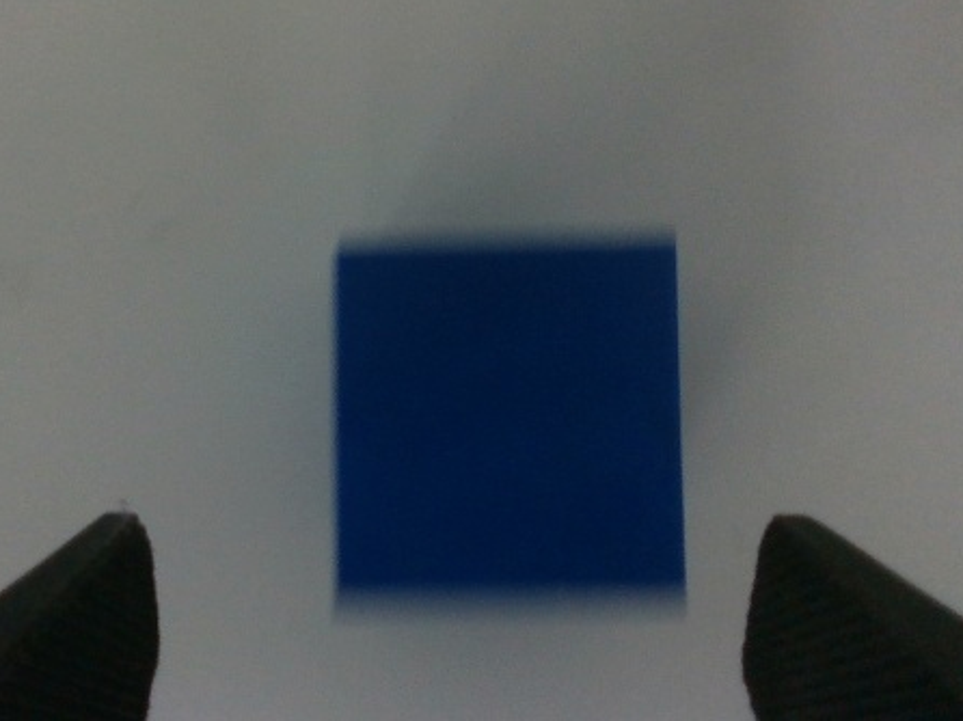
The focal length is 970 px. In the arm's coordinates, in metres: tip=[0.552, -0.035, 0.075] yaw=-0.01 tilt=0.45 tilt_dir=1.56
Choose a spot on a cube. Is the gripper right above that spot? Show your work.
Cube: at (510, 419)
Spot straight below the gripper: (438, 579)
Error right in the picture ≈ 0.010 m
Error up in the picture ≈ 0.022 m
Picture right, in the arm's axes = (cos(yaw), sin(yaw)) = (cos(-0.01), sin(-0.01)) = (1.000, -0.010)
Picture up, in the arm's axes = (-sin(yaw), cos(yaw)) = (0.010, 1.000)
Move = error right * picture right + error up * picture up = 0.010 * (1.000, -0.010) + 0.022 * (0.010, 1.000) = (0.010, 0.022) m
Goal = tip + move = (0.552, -0.035) + (0.010, 0.022) = (0.562, -0.013) m
Length of the move = sqrt(0.010^2 + 0.022^2) = 0.024 m
Lined up (within 0.02 m)? 0.024 >= 0.02, so no
